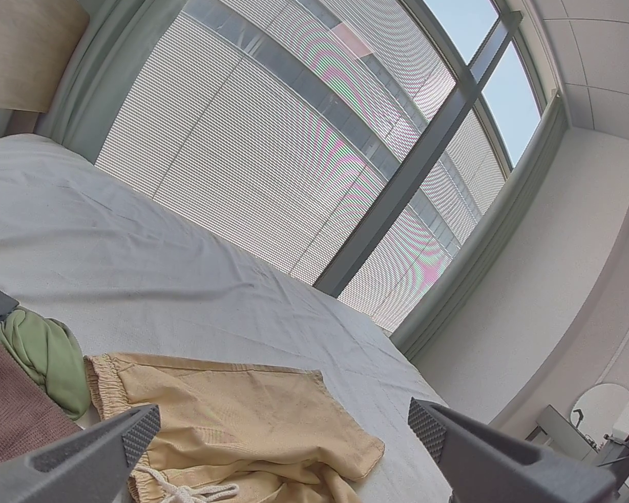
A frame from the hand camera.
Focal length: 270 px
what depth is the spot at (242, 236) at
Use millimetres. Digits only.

1275

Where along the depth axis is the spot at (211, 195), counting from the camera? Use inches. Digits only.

44.6

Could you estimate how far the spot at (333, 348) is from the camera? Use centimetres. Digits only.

79.9

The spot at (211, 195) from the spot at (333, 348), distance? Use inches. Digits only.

32.8

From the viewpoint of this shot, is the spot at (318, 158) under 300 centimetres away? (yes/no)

yes

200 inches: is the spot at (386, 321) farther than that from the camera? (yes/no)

no

